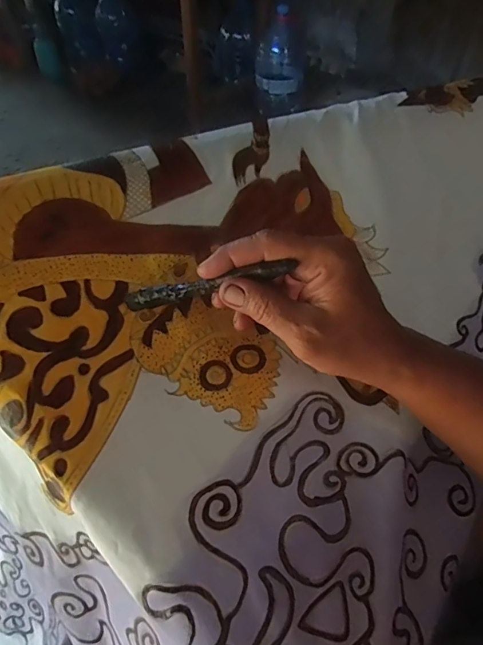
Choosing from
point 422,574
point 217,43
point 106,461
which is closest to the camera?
point 106,461

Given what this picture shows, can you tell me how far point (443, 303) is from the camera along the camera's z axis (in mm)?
450

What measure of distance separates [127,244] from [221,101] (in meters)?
1.795

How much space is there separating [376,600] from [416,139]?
43.6cm

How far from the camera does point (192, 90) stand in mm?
1834

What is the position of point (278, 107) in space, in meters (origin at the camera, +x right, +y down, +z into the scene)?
(0.177, -1.030, 2.082)

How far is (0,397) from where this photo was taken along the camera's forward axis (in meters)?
0.313

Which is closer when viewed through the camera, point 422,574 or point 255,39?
point 422,574

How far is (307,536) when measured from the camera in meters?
0.315

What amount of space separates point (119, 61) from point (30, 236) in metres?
2.551

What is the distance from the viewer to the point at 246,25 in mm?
2021

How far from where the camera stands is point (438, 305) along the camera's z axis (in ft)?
1.455

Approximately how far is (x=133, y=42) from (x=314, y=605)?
2.772m

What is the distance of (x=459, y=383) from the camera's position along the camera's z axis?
1.009 feet

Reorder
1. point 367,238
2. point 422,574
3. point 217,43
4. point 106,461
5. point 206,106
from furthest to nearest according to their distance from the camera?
point 217,43, point 206,106, point 367,238, point 422,574, point 106,461

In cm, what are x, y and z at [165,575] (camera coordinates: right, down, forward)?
(-5.1, 16.8, 28.9)

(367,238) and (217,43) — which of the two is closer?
(367,238)

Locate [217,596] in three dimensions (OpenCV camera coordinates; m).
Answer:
(-0.016, 0.182, 0.289)

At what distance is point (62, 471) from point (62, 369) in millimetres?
72

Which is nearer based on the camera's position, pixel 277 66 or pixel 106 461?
pixel 106 461

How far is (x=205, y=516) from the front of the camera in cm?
30.6

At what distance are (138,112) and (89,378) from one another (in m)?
2.670

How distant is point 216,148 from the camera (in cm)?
40.4
